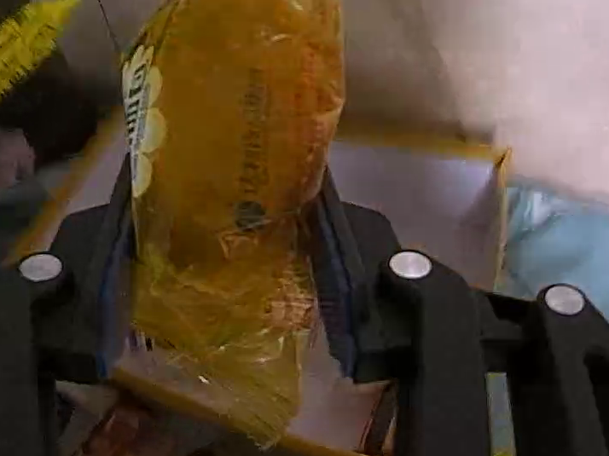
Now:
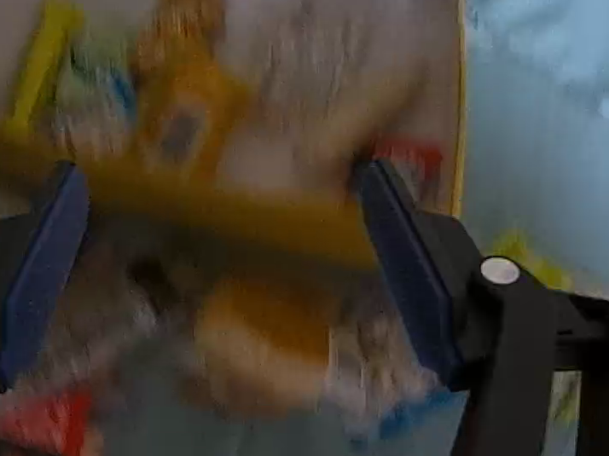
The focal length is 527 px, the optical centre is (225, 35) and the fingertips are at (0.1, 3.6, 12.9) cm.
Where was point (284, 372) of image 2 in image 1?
out of view
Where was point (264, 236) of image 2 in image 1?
[308, 453]
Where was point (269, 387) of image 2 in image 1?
out of view
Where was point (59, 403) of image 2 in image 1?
out of view
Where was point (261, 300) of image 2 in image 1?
out of view
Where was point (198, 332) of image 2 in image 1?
out of view
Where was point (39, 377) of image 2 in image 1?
out of view
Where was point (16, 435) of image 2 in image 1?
out of view
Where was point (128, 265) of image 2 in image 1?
[188, 453]
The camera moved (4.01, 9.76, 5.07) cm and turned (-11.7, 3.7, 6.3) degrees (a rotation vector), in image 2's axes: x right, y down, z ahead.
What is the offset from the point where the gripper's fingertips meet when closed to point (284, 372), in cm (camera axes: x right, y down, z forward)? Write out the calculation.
In image 1: out of view, so can't triangulate
Depth: about 18.8 cm
Right of the camera: about 2.5 cm
Down from the camera: about 14.2 cm
From the fingertips = (right, down, depth) - fingertips = (2.5, 14.2, 18.8) - (0.1, 3.6, 12.9) = (2.4, 10.6, 5.9) cm
Would the fingertips close on that exact spot? no
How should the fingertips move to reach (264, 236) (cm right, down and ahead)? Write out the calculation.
In image 1: (308, 453)
Lens distortion: too large to triangulate
Depth: about 24.9 cm
Right of the camera: about 2.0 cm
Down from the camera: about 10.0 cm
From the fingertips = (right, down, depth) - fingertips = (2.0, 10.0, 24.9) - (0.1, 3.6, 12.9) = (1.9, 6.4, 12.0) cm
Would the fingertips close on that exact spot? no
